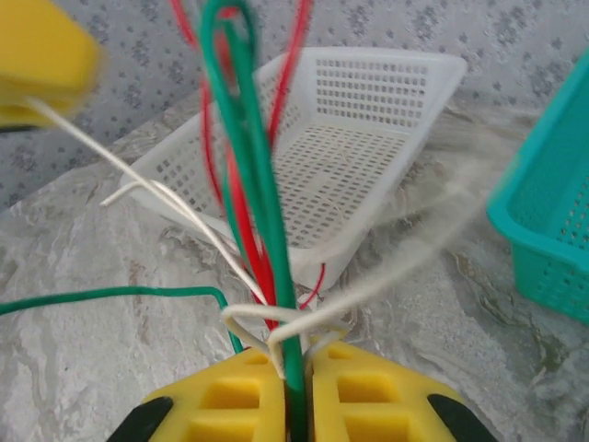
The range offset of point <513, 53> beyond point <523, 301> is eighteen centimetres.
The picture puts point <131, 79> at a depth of seventy-two centimetres.
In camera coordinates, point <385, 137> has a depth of fifty centimetres.
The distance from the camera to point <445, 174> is forty-four centimetres.
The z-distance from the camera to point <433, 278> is thirty-four centimetres.
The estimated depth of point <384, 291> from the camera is thirty-four centimetres.
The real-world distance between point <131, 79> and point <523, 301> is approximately seventy-six centimetres.
